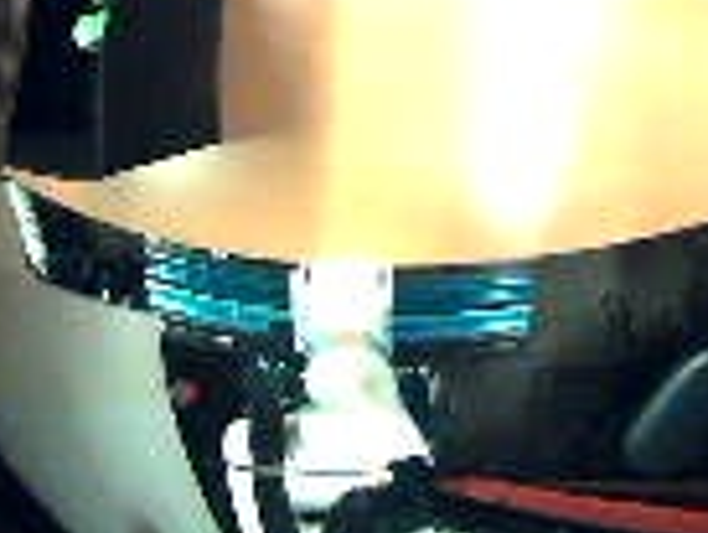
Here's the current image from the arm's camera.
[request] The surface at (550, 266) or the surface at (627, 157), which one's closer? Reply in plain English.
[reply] Between the surface at (627, 157) and the surface at (550, 266), the one closer to the camera is the surface at (627, 157).
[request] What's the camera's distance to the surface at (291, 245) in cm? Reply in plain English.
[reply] From where the picture was taken, the surface at (291, 245) is about 57.2 cm away.
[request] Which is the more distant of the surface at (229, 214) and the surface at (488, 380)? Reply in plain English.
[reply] Of the surface at (229, 214) and the surface at (488, 380), the one farther from the camera is the surface at (488, 380).
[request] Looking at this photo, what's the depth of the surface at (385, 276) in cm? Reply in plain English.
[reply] Along the camera's viewing axis, the surface at (385, 276) is 61.9 cm out.
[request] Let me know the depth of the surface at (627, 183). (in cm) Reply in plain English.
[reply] Seen from the camera, the surface at (627, 183) lies at a depth of 54.8 cm.
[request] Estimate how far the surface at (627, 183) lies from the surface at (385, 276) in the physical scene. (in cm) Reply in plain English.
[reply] Measured point to point, the surface at (385, 276) and the surface at (627, 183) are 41.9 cm apart.
